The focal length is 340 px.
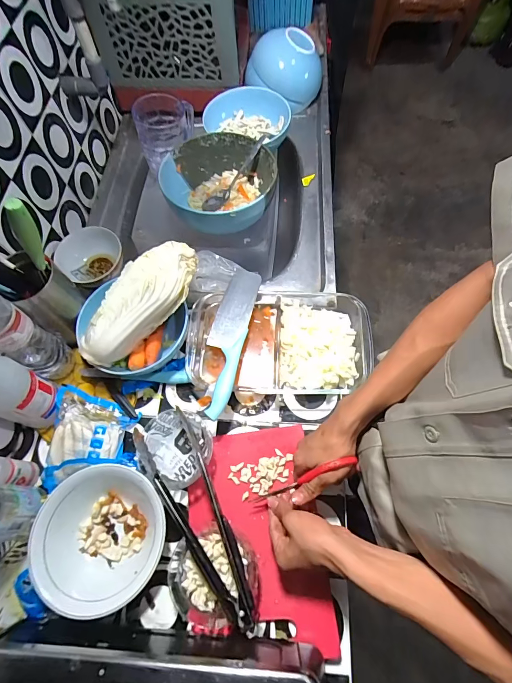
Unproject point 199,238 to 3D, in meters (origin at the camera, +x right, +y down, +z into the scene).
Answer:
(-0.107, -0.193, 0.641)

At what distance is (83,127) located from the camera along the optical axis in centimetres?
63.8

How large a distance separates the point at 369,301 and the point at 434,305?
1124 millimetres

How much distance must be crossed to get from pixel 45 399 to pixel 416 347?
501mm

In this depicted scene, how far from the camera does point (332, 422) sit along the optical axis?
0.429m

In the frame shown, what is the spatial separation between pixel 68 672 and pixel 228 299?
47.6 cm

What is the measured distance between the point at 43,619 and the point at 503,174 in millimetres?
716

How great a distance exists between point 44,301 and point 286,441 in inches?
15.88

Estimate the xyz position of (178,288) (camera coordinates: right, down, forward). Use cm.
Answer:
(-11.3, -7.6, 49.7)

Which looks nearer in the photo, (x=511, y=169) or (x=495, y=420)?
(x=495, y=420)

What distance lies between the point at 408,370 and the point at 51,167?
0.630 metres

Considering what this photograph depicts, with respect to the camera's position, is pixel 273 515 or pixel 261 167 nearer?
pixel 273 515

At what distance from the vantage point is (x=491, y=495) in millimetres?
253

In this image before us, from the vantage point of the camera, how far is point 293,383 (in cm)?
54.2

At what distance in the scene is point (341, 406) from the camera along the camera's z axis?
430mm

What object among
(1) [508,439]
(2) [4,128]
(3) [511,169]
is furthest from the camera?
(2) [4,128]

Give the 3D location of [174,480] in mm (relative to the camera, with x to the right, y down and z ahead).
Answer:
(-115, 195, 482)

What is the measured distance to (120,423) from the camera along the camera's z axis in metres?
0.530

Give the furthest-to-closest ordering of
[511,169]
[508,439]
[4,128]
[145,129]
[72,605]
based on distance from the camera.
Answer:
[145,129], [4,128], [72,605], [511,169], [508,439]

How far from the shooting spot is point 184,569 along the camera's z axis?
0.435m

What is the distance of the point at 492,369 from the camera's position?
287mm

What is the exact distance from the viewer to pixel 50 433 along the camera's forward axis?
53.0 cm

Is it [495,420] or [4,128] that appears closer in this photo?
[495,420]
